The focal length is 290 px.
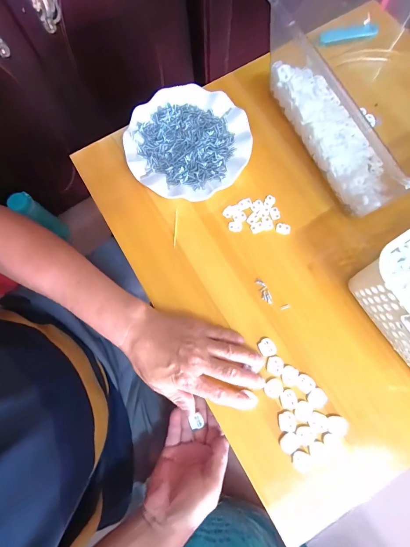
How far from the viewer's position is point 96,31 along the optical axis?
565 millimetres

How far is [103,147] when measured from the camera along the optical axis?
1.425ft

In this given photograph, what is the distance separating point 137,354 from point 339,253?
0.301 meters

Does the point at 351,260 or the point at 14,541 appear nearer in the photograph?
the point at 14,541

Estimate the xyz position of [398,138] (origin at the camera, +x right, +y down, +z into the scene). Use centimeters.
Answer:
(30.1, -20.9, 44.3)

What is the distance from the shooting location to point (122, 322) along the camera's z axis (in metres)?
0.332

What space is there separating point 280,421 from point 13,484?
272 millimetres

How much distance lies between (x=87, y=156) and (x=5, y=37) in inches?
12.12

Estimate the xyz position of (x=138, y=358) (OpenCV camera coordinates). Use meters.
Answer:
(-0.078, 0.100, 0.333)

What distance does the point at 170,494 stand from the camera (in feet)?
1.045

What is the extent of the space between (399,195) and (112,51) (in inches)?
25.26

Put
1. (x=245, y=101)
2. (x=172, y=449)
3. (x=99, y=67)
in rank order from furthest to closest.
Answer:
(x=99, y=67), (x=245, y=101), (x=172, y=449)

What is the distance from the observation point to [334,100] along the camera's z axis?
42.9 centimetres

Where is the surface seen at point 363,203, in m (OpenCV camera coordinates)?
(0.197, -0.086, 0.354)

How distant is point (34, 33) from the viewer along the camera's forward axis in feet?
1.678

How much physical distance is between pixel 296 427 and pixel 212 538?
0.313 meters

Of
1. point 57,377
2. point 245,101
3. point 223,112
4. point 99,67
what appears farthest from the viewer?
point 99,67

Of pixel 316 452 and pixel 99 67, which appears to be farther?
pixel 99 67

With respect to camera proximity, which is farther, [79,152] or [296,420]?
[79,152]

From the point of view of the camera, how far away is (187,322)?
0.347m

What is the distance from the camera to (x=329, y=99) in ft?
1.407

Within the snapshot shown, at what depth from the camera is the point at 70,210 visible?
0.959m

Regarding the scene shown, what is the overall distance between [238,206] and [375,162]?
0.212 m
